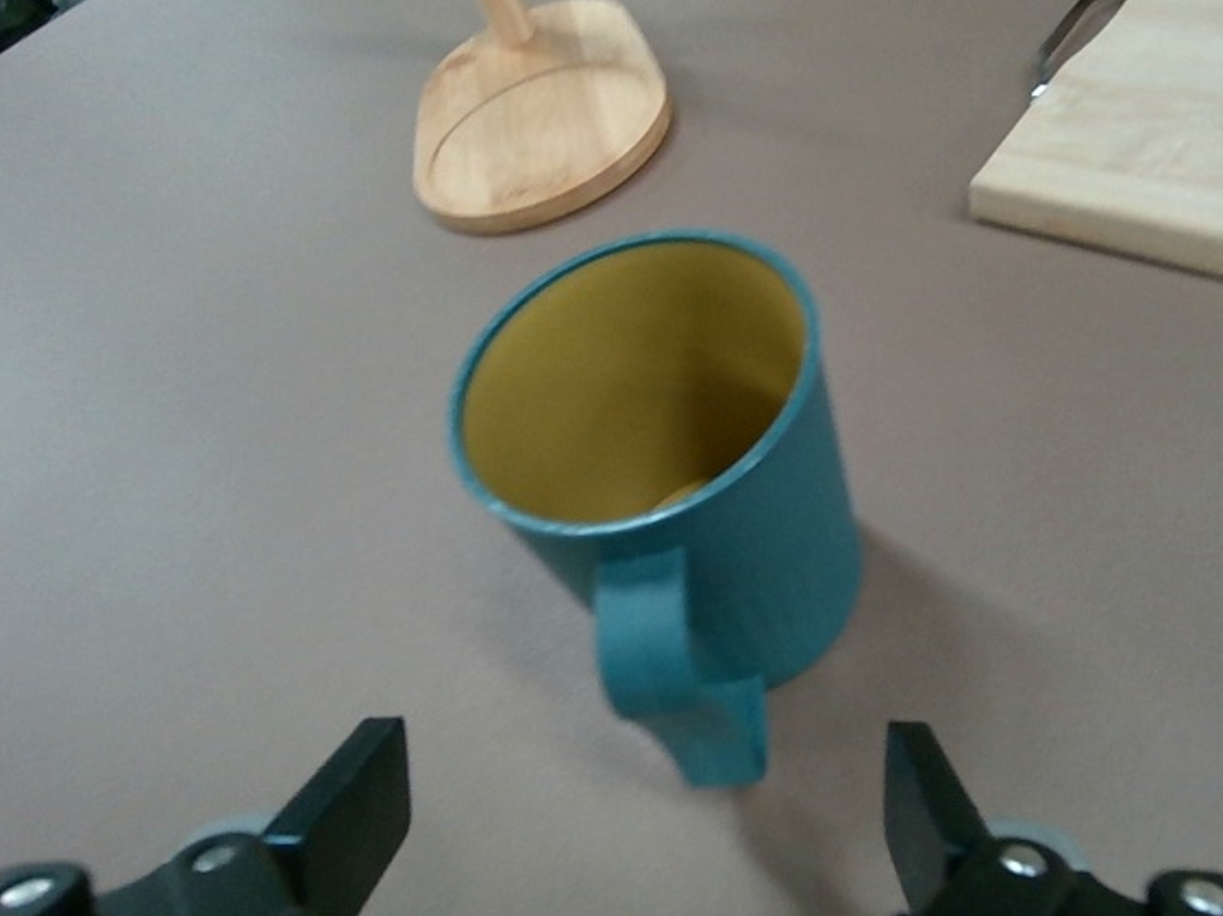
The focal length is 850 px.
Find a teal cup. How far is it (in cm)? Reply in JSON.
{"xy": [640, 416], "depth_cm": 23.8}
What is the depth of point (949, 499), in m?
0.249
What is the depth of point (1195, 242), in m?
0.267
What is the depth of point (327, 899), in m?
0.120
